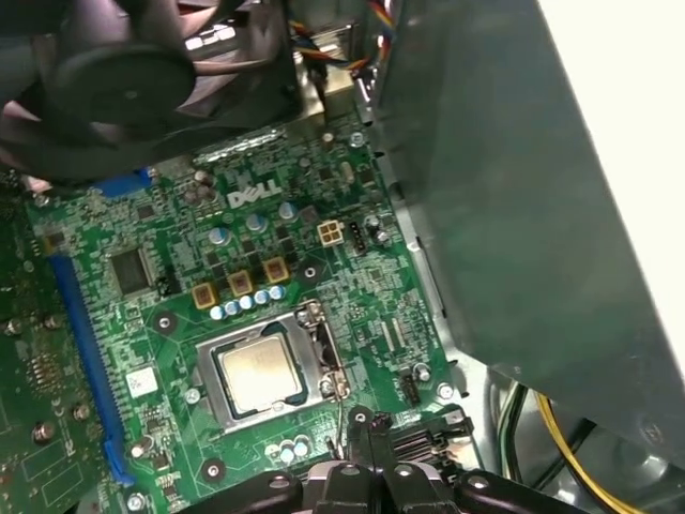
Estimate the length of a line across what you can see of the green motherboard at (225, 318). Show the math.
Physical size ≈ 15.9 cm
Opposite edges: (101, 359), (411, 259)
Size in pixels = √((411 − 101)² + (359 − 259)²) = 326 px
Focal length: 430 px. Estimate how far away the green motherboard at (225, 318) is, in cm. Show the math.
Depth = focal length × physical size / size in pixels = 430 × 15.9 / 326 = 21.0 cm
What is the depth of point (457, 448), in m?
0.192
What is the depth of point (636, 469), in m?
0.218
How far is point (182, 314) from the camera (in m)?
0.207
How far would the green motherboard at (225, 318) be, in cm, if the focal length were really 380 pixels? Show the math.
Depth = focal length × physical size / size in pixels = 380 × 15.9 / 326 = 18.5 cm
